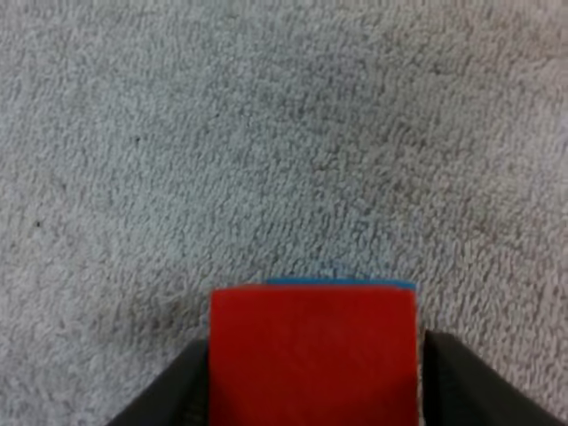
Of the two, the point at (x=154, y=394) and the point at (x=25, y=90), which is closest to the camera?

the point at (x=154, y=394)

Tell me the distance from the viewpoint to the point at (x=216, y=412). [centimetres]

9.8 cm

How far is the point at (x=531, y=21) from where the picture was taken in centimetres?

17.2 cm

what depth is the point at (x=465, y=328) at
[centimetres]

16.9 cm

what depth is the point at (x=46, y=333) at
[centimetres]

17.8 cm

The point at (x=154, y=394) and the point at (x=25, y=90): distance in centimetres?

13.7 cm

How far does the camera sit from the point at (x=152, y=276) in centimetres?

17.7 cm

